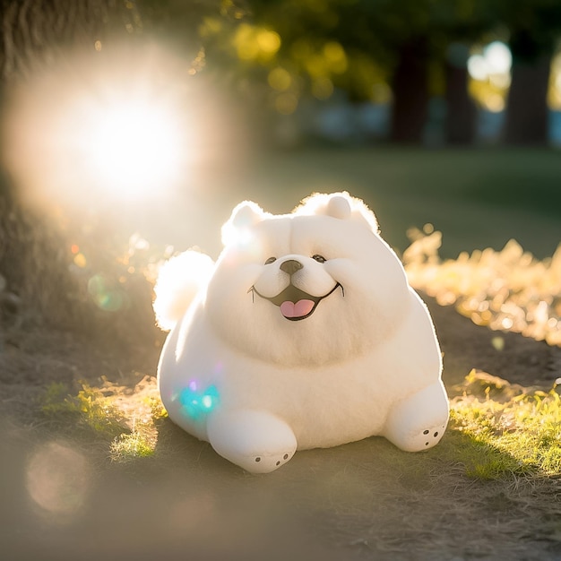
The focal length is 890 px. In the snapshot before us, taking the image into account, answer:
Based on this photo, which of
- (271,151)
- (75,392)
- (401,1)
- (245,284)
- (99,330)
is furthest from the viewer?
(271,151)

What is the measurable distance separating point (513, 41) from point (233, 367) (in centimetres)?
1922

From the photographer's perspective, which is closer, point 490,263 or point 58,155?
point 58,155

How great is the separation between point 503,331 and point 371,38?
16990mm

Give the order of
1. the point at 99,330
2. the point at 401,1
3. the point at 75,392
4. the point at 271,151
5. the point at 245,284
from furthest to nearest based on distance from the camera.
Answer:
the point at 271,151
the point at 401,1
the point at 99,330
the point at 75,392
the point at 245,284

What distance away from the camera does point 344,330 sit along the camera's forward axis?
14.6 feet

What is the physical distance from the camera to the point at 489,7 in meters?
21.4

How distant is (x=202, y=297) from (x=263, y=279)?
72 centimetres

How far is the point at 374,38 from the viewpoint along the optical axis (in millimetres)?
23266

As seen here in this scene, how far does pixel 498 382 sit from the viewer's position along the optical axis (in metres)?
6.18

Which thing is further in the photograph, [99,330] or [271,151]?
[271,151]

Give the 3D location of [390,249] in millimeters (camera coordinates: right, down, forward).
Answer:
(589, -166, 4801)

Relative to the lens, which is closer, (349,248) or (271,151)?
(349,248)

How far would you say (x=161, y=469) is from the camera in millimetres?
4652

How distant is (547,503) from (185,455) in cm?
186

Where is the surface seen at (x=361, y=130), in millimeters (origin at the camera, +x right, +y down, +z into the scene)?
(4277, -7916, 47156)

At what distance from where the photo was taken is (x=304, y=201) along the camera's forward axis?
16.4 feet

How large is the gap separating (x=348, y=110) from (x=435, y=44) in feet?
87.0

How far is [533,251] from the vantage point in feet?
44.7

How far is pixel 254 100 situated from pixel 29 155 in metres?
16.8

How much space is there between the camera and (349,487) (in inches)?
173

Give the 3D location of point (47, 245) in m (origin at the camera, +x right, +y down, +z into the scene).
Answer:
(-1.93, -0.29, 7.43)

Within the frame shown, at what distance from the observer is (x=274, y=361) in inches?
177
